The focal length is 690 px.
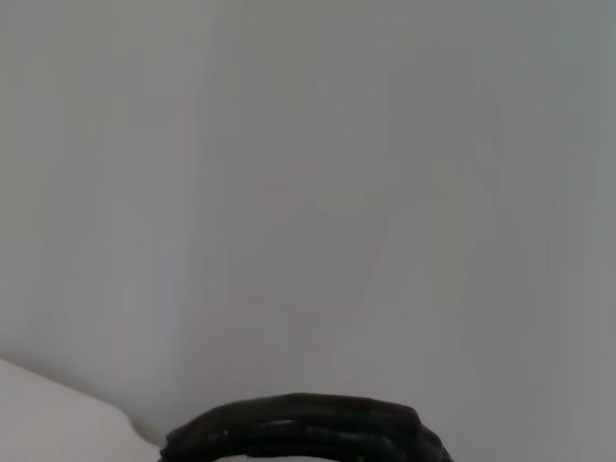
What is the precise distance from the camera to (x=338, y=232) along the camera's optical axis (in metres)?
0.48

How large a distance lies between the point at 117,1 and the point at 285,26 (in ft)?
0.49

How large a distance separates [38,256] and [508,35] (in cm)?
44.3

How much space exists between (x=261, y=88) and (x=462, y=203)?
165mm

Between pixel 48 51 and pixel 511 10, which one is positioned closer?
pixel 511 10

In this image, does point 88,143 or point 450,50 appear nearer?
point 450,50

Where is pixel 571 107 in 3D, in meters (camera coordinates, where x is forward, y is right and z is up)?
(0.388, 0.149, 0.070)

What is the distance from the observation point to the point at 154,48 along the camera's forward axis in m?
0.53

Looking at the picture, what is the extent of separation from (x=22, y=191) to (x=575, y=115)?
18.39 inches

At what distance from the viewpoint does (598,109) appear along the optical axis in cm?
38.1

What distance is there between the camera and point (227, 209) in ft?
1.70

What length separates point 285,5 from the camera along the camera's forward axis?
0.47m

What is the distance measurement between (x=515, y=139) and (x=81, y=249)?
37.6cm

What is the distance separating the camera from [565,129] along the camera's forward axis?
1.287 feet

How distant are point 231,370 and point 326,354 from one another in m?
0.09

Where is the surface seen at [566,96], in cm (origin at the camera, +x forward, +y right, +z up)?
(38.8, 14.6, 7.6)

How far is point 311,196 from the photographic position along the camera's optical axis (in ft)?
1.58

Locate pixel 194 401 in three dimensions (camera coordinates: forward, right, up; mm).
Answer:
(562, -92, -137)

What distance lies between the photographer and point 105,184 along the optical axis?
573 millimetres

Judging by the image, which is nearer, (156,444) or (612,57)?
(612,57)

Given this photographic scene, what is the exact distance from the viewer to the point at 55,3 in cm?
56.6
